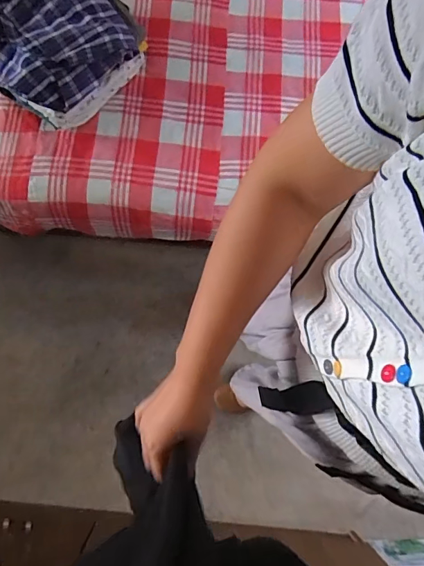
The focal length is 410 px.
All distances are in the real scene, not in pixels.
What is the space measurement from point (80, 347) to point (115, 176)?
2.060 ft

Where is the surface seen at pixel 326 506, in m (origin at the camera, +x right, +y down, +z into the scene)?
(0.339, 0.660, 1.321)

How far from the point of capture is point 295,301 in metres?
0.413

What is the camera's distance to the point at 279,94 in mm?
959

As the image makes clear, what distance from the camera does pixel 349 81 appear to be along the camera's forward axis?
0.830ft

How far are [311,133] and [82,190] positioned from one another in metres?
0.697

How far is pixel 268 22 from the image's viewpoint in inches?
39.09

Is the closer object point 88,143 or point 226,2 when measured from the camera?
point 88,143

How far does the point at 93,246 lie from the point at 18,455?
2.147ft

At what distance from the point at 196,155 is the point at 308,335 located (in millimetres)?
646

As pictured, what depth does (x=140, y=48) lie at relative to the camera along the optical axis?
889 mm

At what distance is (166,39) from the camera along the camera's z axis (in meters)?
0.962

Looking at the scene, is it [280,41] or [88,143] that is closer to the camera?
[88,143]

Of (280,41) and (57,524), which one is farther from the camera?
(57,524)

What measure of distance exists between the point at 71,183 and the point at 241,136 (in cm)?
40.4

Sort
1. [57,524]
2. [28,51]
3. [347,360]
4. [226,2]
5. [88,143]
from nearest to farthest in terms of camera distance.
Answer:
[347,360]
[28,51]
[88,143]
[226,2]
[57,524]

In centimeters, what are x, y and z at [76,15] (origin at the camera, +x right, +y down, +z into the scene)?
(-27.9, -55.2, 79.2)

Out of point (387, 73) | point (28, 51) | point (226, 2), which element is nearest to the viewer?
point (387, 73)

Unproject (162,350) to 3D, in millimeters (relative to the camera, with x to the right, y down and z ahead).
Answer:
(-155, 205, 1304)

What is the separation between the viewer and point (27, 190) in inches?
34.91

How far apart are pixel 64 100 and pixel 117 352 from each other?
73.4 cm

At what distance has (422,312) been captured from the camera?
0.240 meters

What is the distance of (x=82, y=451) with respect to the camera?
119.6 centimetres
